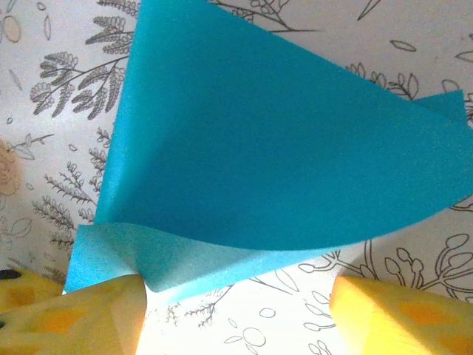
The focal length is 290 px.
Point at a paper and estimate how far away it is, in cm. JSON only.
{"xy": [278, 164], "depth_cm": 8.0}
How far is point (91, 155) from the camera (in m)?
0.112
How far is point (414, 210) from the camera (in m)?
0.075
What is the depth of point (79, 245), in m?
0.102
